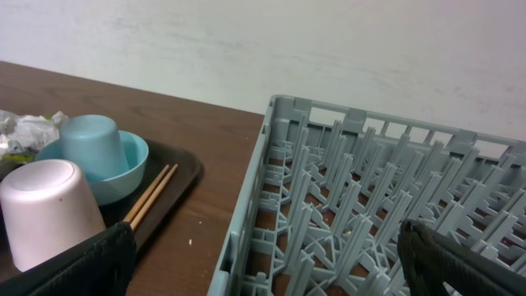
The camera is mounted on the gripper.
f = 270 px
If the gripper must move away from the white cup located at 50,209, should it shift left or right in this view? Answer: right
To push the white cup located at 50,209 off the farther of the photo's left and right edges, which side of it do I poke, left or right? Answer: left
